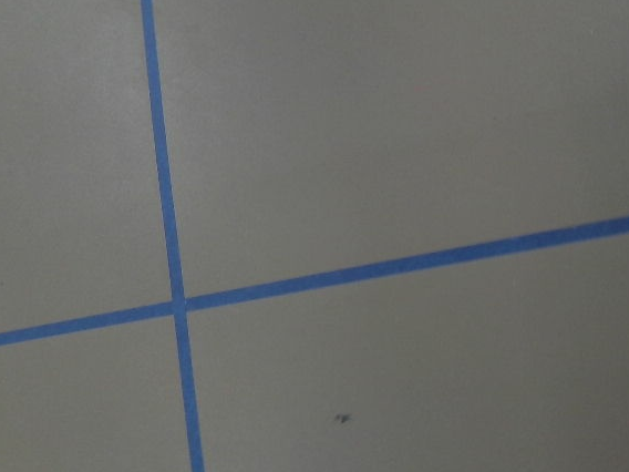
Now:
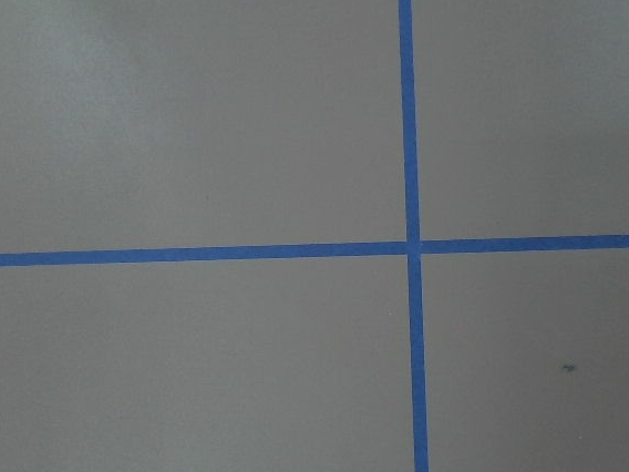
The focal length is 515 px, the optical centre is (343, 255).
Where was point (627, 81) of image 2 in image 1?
[370, 92]
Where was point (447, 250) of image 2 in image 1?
[210, 305]
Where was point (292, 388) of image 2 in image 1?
[84, 464]
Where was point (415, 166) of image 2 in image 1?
[173, 223]
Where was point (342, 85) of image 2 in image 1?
[103, 155]
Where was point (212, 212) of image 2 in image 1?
[6, 297]
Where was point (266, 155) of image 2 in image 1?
[45, 235]
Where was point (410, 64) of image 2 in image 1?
[160, 121]
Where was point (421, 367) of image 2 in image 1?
[196, 432]
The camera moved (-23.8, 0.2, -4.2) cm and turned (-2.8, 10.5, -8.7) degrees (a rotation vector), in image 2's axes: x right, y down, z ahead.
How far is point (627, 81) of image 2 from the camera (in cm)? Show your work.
In image 1: (370, 92)
Lens distortion: small
Corrected for the turn = (370, 92) rotated by (2.8, -10.5, 8.7) degrees = (302, 62)
Disparity in x = 302 - 627 = -325 px
Pixels from centre = 302 - 343 = -41 px
Depth = (focal length * move right - pixels from centre * move ahead) / disparity = (515 * (-23.8) - (-41) * (-4.2)) / (-325) = (-12257 - 172.2) / (-325) = -12429.2 / (-325) = 38.2 cm
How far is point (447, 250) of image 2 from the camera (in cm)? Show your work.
In image 1: (210, 305)
Lens distortion: small
Corrected for the turn = (210, 305) rotated by (2.8, -10.5, 8.7) degrees = (99, 253)
Disparity in x = 99 - 447 = -348 px
Pixels from centre = 99 - 343 = -244 px
Depth = (focal length * move right - pixels from centre * move ahead) / disparity = (515 * (-23.8) - (-244) * (-4.2)) / (-348) = (-12257 - 1024.8) / (-348) = -13281.8 / (-348) = 38.2 cm
